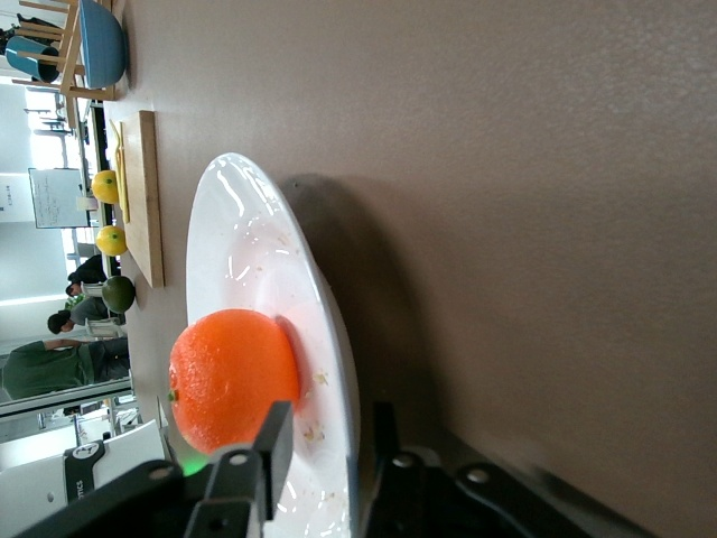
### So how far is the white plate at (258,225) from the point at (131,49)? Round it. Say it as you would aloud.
Sixty-two centimetres

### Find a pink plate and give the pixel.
No pink plate visible

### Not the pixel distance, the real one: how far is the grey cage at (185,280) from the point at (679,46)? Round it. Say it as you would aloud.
Can't see any grey cage

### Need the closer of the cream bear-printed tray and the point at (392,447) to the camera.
No cream bear-printed tray in view

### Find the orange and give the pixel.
(230,374)

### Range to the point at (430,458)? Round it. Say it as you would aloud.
Thirteen centimetres

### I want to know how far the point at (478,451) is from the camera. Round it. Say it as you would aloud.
Fourteen centimetres

